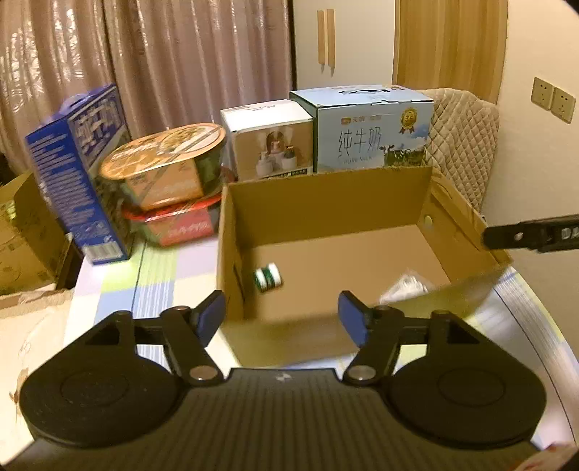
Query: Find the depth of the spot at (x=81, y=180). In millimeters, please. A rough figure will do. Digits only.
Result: 317
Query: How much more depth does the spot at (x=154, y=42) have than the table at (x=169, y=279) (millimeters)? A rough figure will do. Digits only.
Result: 523
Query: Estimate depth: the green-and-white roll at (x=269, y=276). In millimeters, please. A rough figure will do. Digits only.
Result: 389
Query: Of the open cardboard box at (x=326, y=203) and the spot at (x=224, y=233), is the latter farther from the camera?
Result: no
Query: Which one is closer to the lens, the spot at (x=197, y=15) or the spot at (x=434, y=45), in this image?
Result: spot at (x=434, y=45)
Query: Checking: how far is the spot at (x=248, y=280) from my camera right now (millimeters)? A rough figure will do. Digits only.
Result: 402
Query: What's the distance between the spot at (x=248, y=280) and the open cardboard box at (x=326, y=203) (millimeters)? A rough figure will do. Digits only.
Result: 167
